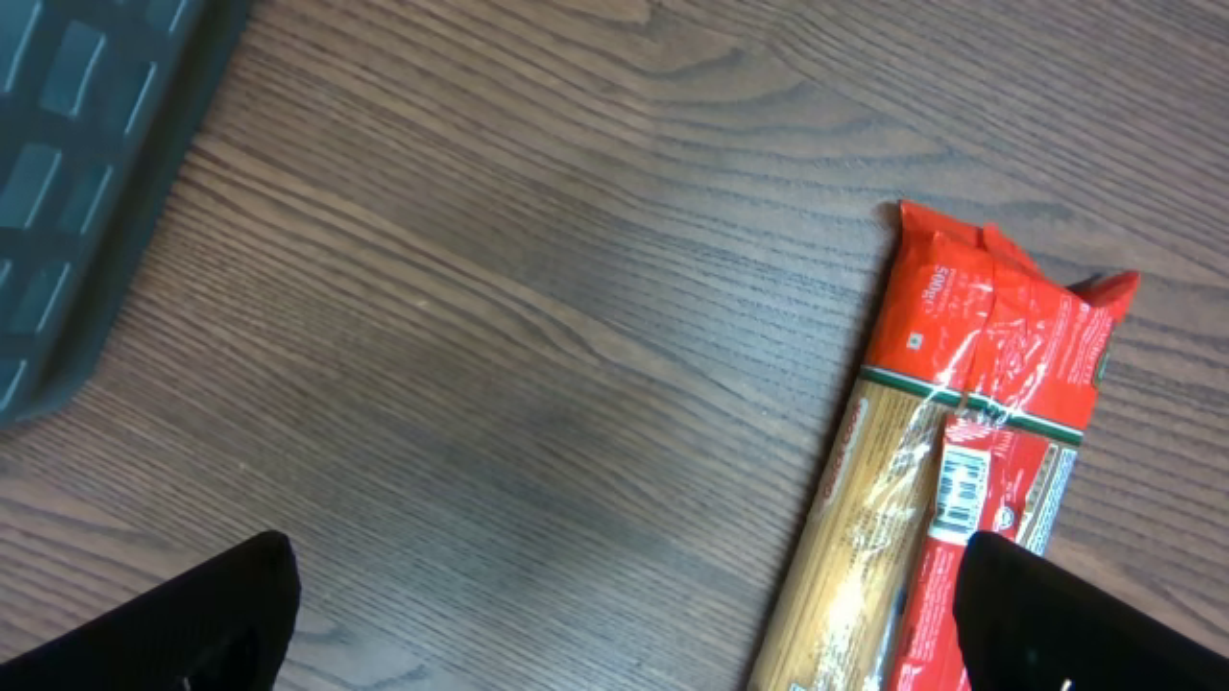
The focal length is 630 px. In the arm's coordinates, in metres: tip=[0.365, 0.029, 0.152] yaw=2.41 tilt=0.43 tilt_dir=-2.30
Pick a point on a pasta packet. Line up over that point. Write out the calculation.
Pasta packet: pixel (988, 338)
Spot straight below the gripper: (615, 421)
Offset right in the picture ≈ 0.129 m
Offset up in the picture ≈ 0.036 m
Picture right, in the arm's axes = (cos(yaw), sin(yaw)) = (cos(2.41), sin(2.41)) = (-0.744, 0.668)
Picture up, in the arm's axes = (-sin(yaw), cos(yaw)) = (-0.668, -0.744)
Move = offset right × picture right + offset up × picture up = 0.129 × (-0.744, 0.668) + 0.036 × (-0.668, -0.744) = (-0.120, 0.059) m
New position = tip + move = (0.365, 0.029) + (-0.120, 0.059) = (0.245, 0.088) m
Length of the move = √((-0.120)² + 0.059²) = 0.134 m
Lined up to begin with (within 0.02 m)? 0.134 ≥ 0.02, so no
